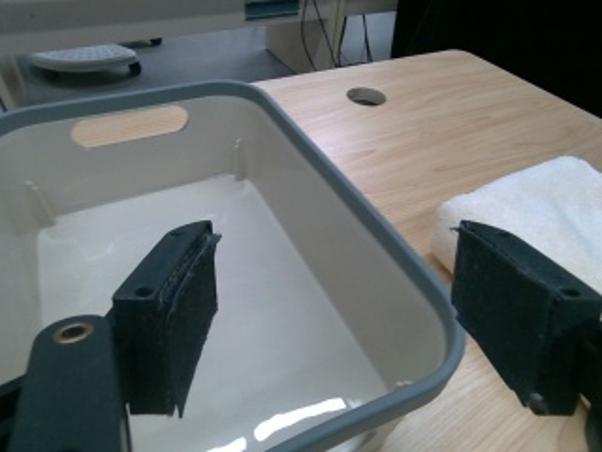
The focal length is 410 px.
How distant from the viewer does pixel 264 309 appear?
268mm

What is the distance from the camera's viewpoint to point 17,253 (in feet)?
0.821

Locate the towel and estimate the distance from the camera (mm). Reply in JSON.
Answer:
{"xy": [570, 202], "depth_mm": 305}

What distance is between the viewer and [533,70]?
3.583ft

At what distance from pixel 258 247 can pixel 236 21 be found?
1.286 m

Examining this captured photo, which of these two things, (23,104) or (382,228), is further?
(23,104)

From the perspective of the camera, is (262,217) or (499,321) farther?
(262,217)

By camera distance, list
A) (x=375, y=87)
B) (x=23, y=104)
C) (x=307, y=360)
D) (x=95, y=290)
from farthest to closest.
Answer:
(x=23, y=104) > (x=375, y=87) > (x=95, y=290) > (x=307, y=360)

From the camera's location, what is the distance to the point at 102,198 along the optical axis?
1.048 feet

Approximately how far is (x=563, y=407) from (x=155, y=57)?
2081mm

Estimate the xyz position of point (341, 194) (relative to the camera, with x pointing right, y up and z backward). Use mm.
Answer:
(23, 18, -235)

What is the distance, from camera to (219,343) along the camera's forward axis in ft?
0.810

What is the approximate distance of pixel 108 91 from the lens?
5.210ft

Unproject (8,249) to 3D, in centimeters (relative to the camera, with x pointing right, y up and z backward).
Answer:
(-17.2, -1.4, -23.3)

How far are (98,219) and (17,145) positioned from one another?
7.4 cm

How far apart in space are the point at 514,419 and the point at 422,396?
12.0cm

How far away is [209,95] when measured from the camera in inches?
12.29

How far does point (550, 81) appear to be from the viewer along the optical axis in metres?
1.064
